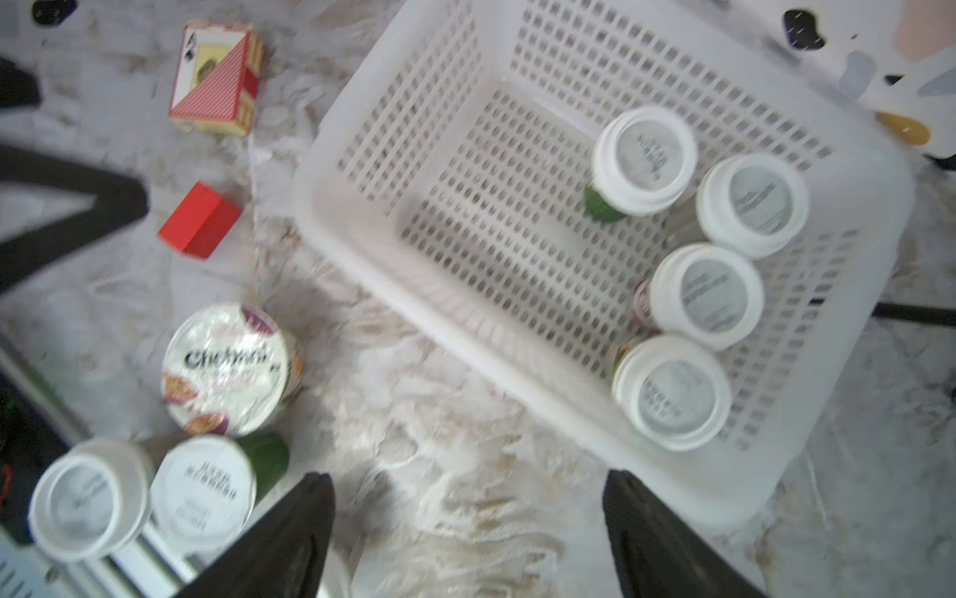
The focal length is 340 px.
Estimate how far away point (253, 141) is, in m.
0.338
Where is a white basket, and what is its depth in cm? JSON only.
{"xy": [361, 243], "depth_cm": 22.5}
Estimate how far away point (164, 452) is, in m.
0.262
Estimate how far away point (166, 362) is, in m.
0.254
